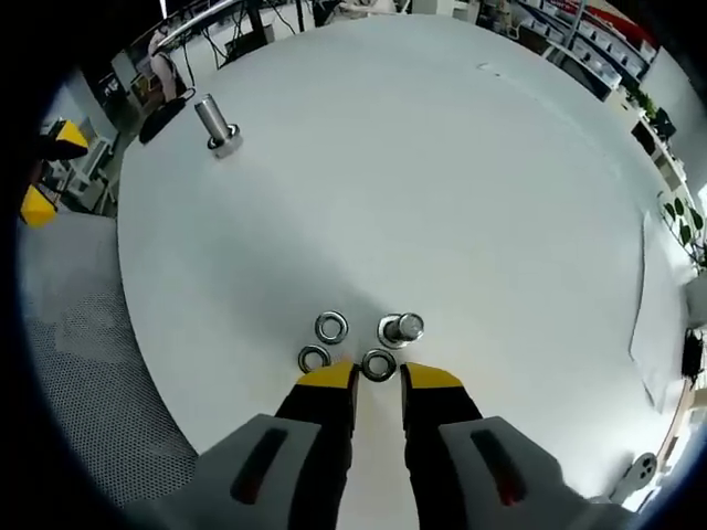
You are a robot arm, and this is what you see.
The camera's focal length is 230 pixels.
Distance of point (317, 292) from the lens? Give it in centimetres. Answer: 13.7 cm
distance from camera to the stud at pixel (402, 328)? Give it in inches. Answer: 2.8 in
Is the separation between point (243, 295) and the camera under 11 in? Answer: yes
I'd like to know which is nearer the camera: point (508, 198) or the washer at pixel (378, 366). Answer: the washer at pixel (378, 366)
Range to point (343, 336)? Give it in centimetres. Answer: 12.7 cm
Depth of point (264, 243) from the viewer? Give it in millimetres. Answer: 148 mm
